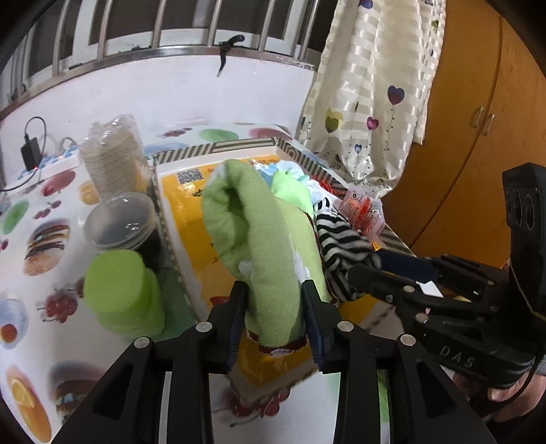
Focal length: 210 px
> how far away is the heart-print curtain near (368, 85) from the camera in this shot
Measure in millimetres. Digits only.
497
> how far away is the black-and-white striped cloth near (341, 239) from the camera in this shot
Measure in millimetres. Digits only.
170
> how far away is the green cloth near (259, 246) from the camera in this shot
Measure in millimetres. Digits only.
100
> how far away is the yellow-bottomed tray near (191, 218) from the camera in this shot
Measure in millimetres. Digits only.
229
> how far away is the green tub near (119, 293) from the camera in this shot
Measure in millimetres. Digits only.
99
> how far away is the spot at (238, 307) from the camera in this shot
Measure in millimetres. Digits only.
93
